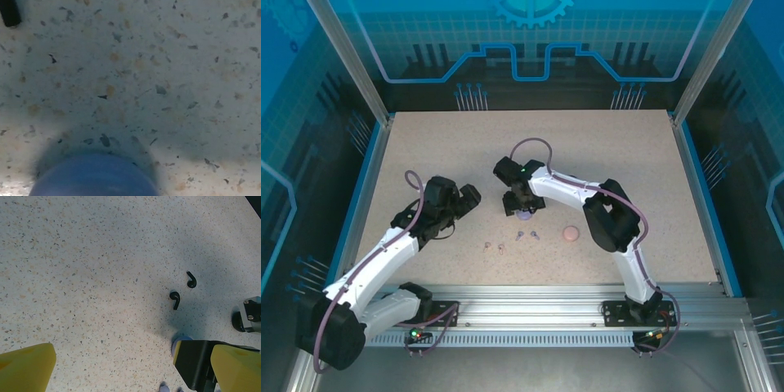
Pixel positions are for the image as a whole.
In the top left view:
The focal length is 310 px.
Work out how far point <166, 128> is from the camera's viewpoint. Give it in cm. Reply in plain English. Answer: From where the picture was taken, point <166, 128> is about 11.4 cm away.
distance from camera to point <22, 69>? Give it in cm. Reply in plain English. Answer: The estimated depth of point <22, 69> from the camera is 10.3 cm.
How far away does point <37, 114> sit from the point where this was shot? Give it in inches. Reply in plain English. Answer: The depth of point <37, 114> is 4.2 in.
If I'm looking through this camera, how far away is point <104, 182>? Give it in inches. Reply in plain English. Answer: The distance between the lens and point <104, 182> is 3.9 in.
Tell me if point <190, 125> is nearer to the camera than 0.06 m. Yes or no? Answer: no
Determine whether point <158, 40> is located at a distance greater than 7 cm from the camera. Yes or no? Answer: yes
